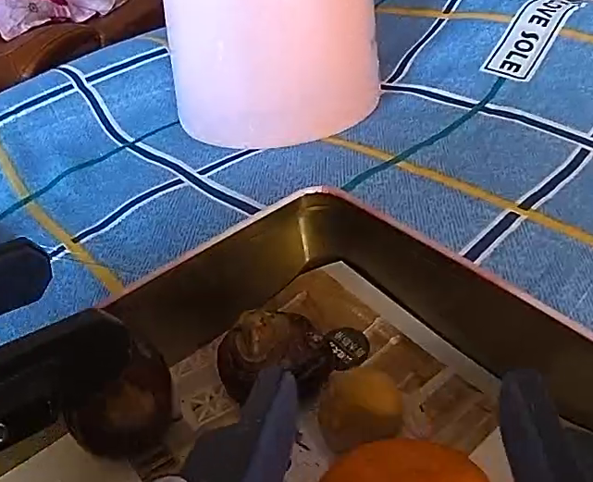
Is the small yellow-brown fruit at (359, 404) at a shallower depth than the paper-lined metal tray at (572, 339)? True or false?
False.
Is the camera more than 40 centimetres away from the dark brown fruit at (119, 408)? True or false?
False.
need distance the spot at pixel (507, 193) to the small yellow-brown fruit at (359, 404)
Approx. 14.7 centimetres.
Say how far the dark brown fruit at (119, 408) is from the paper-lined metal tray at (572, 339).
Approx. 13.4 centimetres.
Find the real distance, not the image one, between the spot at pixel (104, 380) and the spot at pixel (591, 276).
Approx. 19.0 centimetres.
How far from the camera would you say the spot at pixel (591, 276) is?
Approx. 21.3 centimetres.
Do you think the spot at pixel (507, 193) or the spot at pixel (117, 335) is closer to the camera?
The spot at pixel (117, 335).
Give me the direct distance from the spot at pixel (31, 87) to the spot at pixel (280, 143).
Approx. 20.3 centimetres.
